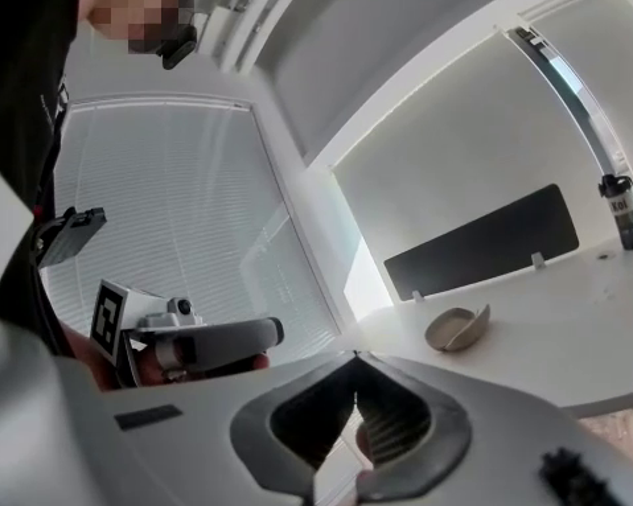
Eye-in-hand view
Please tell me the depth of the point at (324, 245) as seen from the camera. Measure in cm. 114.2
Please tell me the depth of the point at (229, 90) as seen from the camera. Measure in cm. 121.4
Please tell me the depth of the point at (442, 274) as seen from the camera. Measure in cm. 72.3
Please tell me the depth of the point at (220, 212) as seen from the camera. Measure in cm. 93.2
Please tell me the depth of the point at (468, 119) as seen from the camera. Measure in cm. 62.2
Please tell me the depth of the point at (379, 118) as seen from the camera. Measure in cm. 96.7
